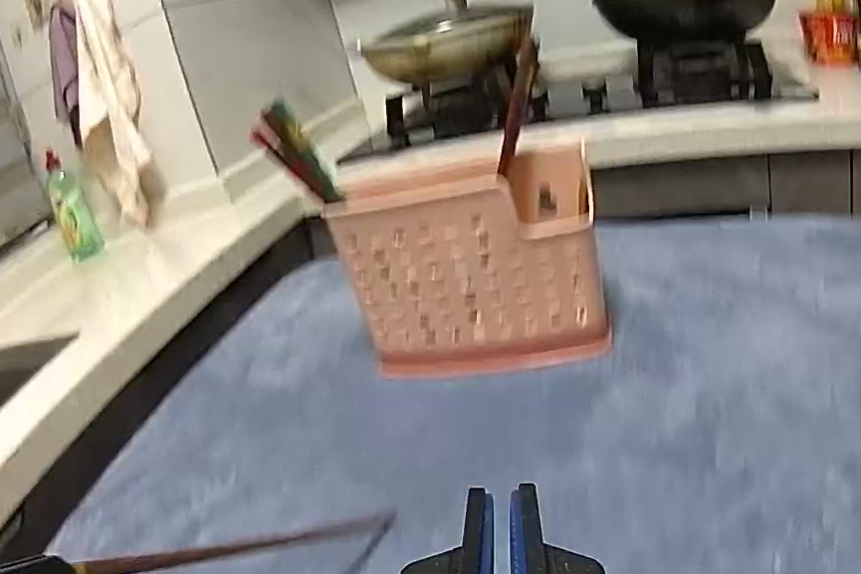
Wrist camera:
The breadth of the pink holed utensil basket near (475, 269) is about 179 mm.
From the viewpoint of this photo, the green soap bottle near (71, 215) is 933 mm away.
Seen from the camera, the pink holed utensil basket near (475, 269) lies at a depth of 423 mm.
